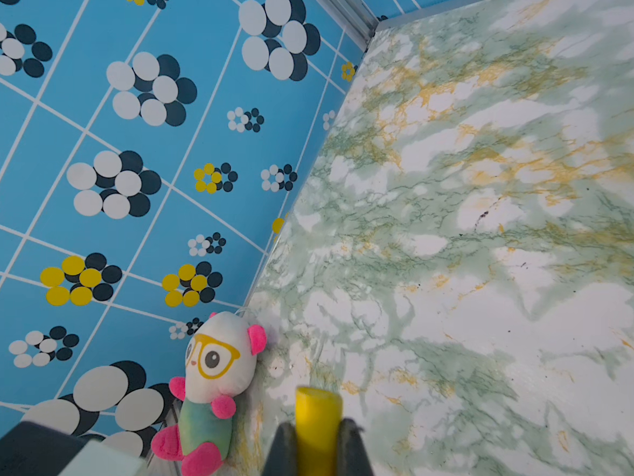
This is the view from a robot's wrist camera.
Q: Depth to the spot at (197, 216), please. Round it.
A: 57 cm.
Q: How far back from the lens is the spot at (570, 247)? Round it.
A: 28 cm.
Q: Now find how far the spot at (197, 216) is from the spot at (268, 111). Round it.
A: 20 cm.
Q: When you look at this photo, can you tell me which of the two, the spot at (268, 111) or the spot at (348, 460), is positioned farther away from the camera that took it?
A: The spot at (268, 111).
